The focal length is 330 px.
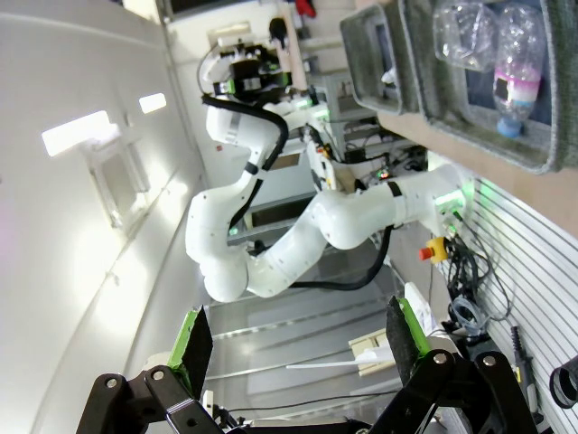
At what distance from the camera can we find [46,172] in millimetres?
1731

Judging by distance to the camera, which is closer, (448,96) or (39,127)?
(448,96)

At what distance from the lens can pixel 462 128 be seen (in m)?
0.438

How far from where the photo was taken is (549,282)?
1.630 ft

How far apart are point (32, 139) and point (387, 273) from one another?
4222 millimetres

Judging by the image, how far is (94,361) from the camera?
1740 mm

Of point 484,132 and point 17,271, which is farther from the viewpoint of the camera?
point 17,271

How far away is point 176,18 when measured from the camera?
467.5cm

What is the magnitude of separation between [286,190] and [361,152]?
373.3 cm

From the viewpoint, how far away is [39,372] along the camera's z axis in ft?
4.178

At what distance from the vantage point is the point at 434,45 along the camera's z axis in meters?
0.418

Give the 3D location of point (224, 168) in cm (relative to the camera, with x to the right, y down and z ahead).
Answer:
(-105.7, -94.7, 538.4)

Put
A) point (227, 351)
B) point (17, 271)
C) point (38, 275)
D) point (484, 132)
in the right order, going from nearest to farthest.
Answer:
point (484, 132)
point (17, 271)
point (38, 275)
point (227, 351)

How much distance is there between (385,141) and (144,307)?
7.654ft

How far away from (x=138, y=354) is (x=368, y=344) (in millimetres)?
1972

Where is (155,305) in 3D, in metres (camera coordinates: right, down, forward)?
(-1.174, 0.707, 2.720)

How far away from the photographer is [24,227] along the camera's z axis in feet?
4.806

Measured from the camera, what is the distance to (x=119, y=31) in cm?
310.3

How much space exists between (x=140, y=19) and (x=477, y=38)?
4995 millimetres

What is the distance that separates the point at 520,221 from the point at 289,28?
186.9 cm

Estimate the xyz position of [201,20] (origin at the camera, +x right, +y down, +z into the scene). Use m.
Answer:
(-1.424, -3.395, 4.606)

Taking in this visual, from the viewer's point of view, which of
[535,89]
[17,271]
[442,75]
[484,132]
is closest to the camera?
[535,89]

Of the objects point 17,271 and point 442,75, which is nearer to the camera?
point 442,75
